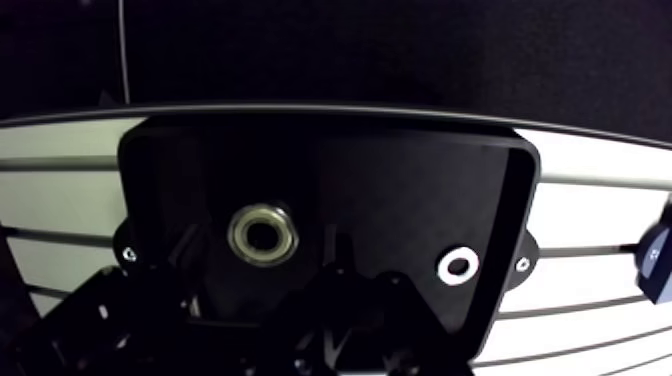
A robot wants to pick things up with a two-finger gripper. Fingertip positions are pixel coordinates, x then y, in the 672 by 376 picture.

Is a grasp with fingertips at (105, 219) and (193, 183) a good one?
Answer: Yes

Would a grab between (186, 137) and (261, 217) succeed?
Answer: No

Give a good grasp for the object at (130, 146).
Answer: [[117, 115], [171, 165]]

